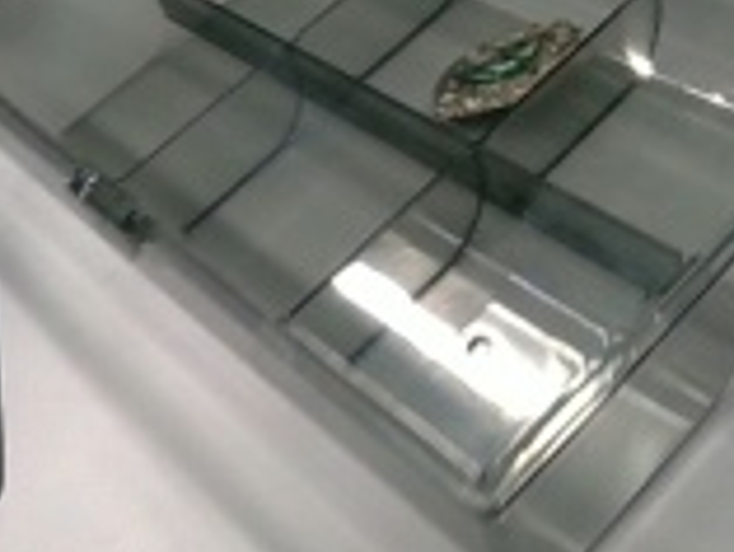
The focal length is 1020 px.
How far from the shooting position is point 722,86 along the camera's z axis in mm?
228

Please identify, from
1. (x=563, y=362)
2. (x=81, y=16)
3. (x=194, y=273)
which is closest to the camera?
(x=194, y=273)

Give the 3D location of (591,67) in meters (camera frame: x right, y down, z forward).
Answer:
(0.049, -0.046, 0.225)

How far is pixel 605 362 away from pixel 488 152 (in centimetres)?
6.8

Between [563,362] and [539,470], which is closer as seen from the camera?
[539,470]

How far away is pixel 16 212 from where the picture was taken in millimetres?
264

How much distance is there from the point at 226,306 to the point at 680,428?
0.266 feet

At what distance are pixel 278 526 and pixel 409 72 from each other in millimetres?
121

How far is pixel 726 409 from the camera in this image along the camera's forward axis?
0.19 meters

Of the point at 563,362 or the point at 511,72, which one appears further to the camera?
the point at 511,72

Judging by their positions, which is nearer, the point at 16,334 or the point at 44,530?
the point at 44,530

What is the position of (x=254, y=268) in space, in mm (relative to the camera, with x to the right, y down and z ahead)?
(-26, -2, 230)

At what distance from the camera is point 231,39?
0.835 ft

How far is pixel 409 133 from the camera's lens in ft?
0.72

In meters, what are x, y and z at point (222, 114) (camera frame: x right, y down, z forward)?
(-0.038, -0.042, 0.261)

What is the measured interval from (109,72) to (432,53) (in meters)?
0.09

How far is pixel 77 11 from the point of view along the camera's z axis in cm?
25.8

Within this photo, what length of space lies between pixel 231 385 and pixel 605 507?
0.08 metres

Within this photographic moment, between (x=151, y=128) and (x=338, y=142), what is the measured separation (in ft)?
0.18

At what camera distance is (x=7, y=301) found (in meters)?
0.25

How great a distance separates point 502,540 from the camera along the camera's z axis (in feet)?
0.47

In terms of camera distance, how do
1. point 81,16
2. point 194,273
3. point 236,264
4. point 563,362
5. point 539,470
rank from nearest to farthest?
point 539,470, point 194,273, point 563,362, point 236,264, point 81,16

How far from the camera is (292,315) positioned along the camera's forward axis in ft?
0.72
